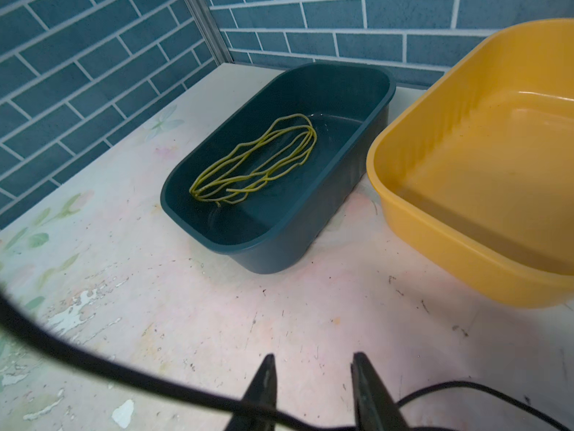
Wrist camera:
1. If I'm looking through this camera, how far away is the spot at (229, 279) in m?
0.251 metres
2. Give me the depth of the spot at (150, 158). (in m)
0.469 metres
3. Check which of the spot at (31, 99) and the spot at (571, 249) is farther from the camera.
The spot at (31, 99)
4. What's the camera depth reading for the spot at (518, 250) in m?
0.167 metres
